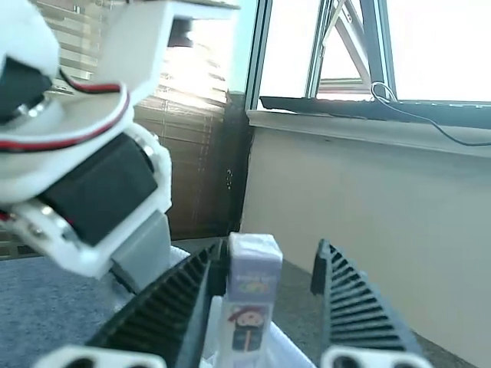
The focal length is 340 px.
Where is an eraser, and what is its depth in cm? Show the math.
Position in the image: (253, 295)
Edges: (223, 299), (273, 305)
Apparent span = sqrt((273 - 223)**2 + (305 - 299)**2) = 50 px
Actual span ~ 1.8 cm
Depth = focal length * actual span / apparent span = 340 * 1.8 / 50 = 12.2 cm
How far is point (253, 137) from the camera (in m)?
0.758
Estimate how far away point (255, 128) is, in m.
0.751
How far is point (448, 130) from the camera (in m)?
0.390
